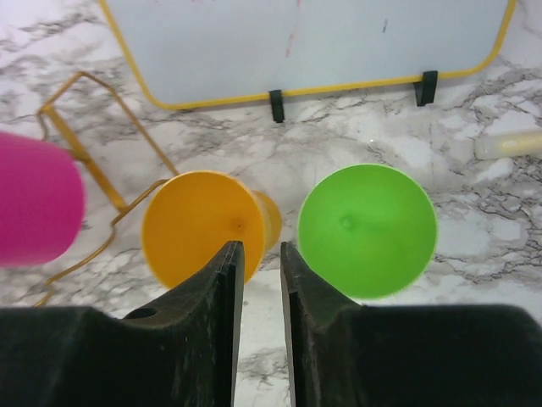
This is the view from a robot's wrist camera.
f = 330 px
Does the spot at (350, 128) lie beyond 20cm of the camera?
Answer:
yep
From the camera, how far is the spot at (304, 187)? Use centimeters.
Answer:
37.0cm
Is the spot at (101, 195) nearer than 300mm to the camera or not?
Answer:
nope
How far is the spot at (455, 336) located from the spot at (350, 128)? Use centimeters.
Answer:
35.4cm
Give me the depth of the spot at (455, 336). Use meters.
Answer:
0.031m
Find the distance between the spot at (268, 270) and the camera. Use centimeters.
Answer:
37.3cm
